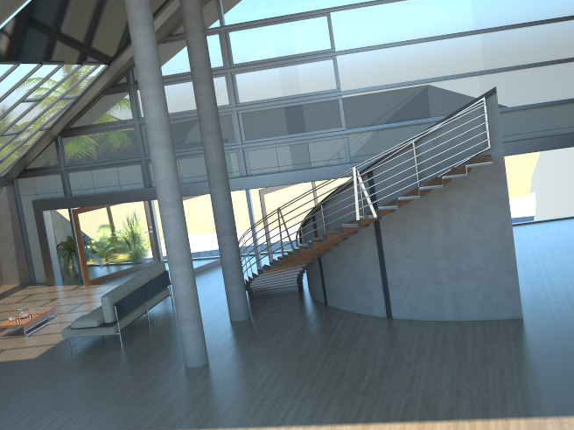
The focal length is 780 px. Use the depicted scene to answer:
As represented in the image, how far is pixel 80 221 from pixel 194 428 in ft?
34.8

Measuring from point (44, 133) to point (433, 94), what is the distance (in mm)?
9220

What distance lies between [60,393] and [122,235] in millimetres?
8701

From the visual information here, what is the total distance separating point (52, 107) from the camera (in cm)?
1727

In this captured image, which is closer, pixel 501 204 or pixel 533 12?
pixel 501 204

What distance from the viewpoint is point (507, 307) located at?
40.2 feet

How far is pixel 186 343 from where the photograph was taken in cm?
1219

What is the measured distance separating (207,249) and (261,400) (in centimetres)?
933

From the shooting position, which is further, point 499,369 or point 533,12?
point 533,12

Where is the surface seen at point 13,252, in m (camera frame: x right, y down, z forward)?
(-7.39, 1.00, 21.05)

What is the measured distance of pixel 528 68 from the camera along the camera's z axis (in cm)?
1692

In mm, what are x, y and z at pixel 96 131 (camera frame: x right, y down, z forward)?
(-4705, -2068, 19118)

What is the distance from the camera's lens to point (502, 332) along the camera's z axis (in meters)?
11.7

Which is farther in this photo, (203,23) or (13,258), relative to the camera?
(13,258)

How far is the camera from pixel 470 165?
1084cm

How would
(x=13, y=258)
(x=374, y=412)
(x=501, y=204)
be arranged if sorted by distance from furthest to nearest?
1. (x=13, y=258)
2. (x=501, y=204)
3. (x=374, y=412)

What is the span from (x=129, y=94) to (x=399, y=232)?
8.73 metres

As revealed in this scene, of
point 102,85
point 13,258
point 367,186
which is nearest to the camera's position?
point 367,186

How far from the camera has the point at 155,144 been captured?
1172cm

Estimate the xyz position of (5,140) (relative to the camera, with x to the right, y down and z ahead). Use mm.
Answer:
(-6252, -1664, 17198)

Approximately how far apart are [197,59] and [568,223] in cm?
1011

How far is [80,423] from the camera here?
10.6 meters

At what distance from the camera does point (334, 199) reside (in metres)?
13.6
